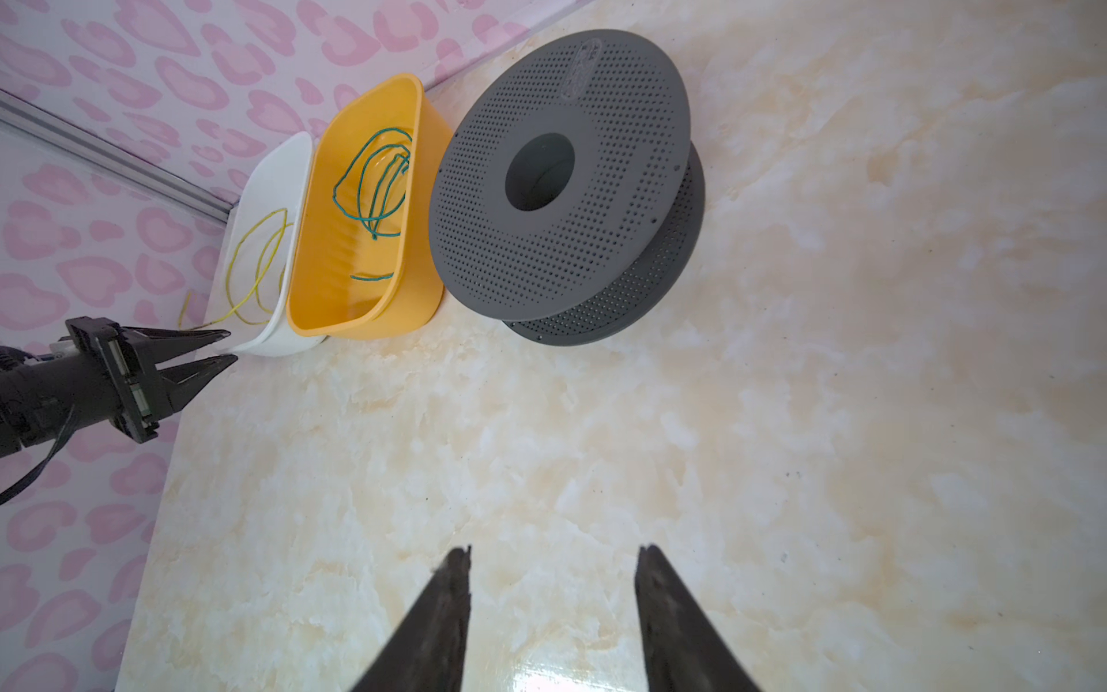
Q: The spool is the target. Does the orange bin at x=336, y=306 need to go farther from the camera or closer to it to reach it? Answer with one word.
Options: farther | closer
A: closer
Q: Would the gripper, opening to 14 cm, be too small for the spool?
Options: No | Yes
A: Yes
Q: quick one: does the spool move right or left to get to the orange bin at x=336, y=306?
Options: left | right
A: left
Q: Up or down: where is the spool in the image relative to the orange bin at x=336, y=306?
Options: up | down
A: up
